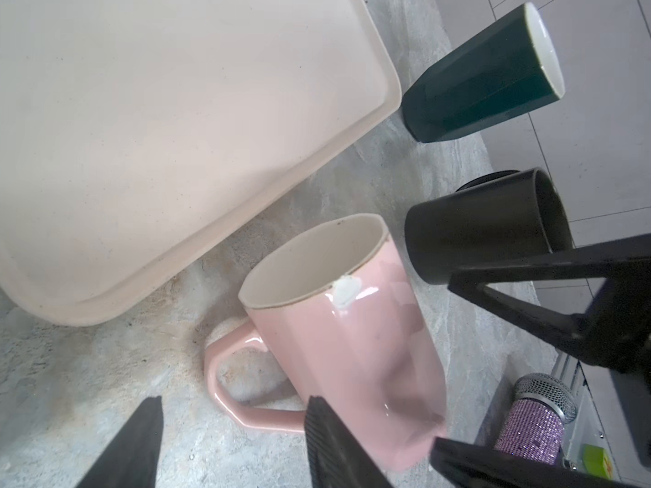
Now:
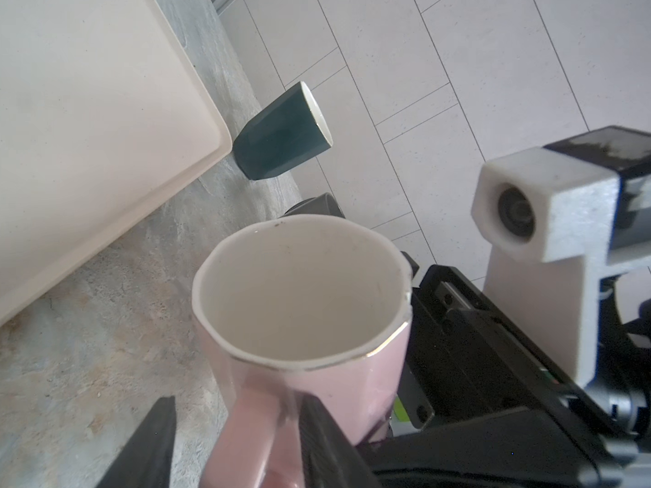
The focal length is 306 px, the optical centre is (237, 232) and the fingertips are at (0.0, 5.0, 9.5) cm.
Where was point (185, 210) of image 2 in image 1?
[333, 180]
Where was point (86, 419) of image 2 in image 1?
[222, 369]
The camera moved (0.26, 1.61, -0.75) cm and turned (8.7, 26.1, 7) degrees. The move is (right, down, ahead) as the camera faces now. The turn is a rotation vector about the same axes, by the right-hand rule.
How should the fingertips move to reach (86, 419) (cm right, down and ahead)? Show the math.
In image 1: (222, 369)
Lens distortion: small
Corrected for the turn = (222, 369) rotated by (-8.7, -26.1, -7) degrees = (85, 464)
Shift in y = 464 - 419 = 45 px
Pixels from centre = 464 - 232 = 232 px
Depth = (focal length * move down - pixels from centre * move ahead) / shift = (306 * 1.61 - 232 * (-0.75)) / 45 = (492.66 - (-174)) / 45 = 666.66 / 45 = 14.8 cm
Right of the camera ≈ -7.3 cm
Down from the camera ≈ 8.5 cm
From the fingertips = (right, down, depth) - fingertips = (-7.3, 8.5, 14.8) - (0.0, 5.0, 9.5) = (-7.3, 3.5, 5.3) cm
Between the fingers? no
